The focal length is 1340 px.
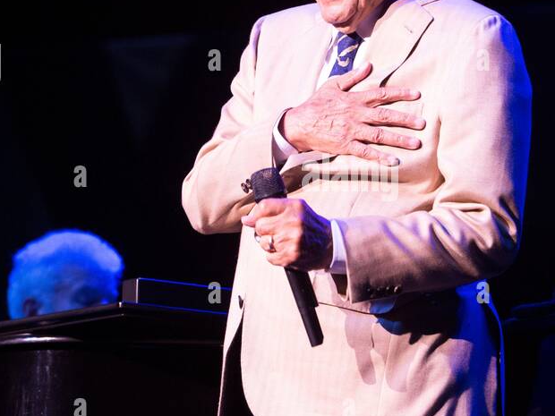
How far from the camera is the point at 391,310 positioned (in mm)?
2090

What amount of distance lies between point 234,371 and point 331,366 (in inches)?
8.5

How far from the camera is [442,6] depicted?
7.34ft

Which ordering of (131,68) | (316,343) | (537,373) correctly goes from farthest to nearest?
1. (131,68)
2. (537,373)
3. (316,343)

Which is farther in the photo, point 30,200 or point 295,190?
point 30,200

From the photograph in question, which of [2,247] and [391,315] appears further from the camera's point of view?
[2,247]

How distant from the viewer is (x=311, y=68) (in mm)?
2354

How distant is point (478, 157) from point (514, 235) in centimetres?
14

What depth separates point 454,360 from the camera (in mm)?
2076

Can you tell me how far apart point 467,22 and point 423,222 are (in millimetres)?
367

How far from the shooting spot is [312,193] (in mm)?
2219

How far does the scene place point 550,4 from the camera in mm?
5265

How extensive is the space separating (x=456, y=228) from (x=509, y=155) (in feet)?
0.52

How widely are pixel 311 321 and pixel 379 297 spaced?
0.11 meters

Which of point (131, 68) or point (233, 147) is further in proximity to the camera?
point (131, 68)

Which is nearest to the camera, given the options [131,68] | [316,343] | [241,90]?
[316,343]

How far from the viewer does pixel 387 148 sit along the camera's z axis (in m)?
2.15

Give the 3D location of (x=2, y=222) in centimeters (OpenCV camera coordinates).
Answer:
(-119, 6, 590)

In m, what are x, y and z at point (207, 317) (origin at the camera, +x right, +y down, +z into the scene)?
(-0.15, 0.23, 2.88)

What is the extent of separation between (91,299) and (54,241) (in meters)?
0.28

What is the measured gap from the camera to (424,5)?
7.37 feet

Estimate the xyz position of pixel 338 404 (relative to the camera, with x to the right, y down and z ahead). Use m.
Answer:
(0.09, 0.30, 2.06)

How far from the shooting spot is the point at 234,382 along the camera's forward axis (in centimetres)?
223
